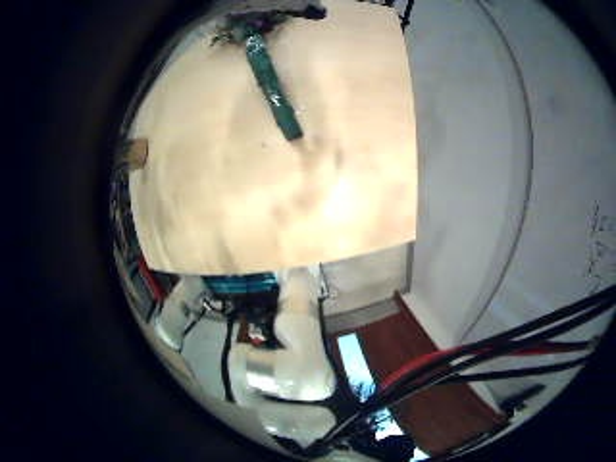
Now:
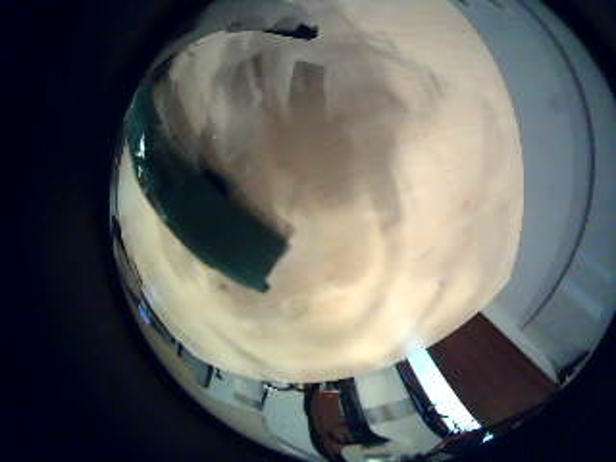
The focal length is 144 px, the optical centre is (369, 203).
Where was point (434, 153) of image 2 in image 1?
[355, 127]
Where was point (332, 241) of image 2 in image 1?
[316, 139]
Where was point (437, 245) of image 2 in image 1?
[350, 159]
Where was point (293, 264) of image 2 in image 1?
[301, 142]
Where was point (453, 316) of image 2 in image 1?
[359, 227]
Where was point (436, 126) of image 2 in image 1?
[359, 120]
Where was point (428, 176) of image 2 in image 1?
[351, 133]
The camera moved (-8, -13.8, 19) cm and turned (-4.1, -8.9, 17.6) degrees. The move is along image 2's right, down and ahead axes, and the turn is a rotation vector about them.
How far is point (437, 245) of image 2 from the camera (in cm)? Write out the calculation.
In image 1: (350, 159)
Lens distortion: small
With the camera's turn undone = (350, 159) rotated by (4.1, 8.9, -17.6) degrees = (358, 153)
Shift in y = 153 − 245 = -92 px
Pixels from centre = 153 − 203 = -50 px
Depth = (focal length × move down − pixels from centre × move ahead) ÷ shift = (144 × (-13.8) − (-50) × 19) ÷ (-92) = (-1987.2 − (-950)) ÷ (-92) = -1037.2 ÷ (-92) = 11.3 cm
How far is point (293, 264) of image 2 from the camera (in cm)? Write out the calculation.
In image 1: (301, 142)
Lens distortion: too large to triangulate
Depth ≈ 8.0 cm
